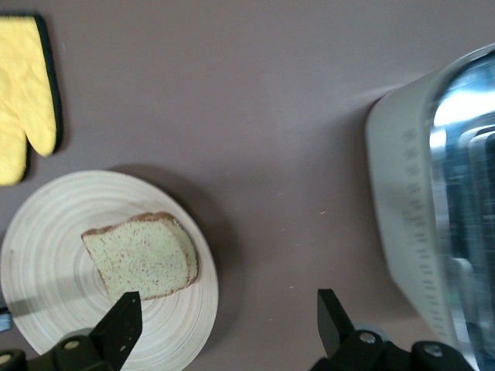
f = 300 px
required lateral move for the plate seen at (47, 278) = left
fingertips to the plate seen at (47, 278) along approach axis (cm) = 24.4
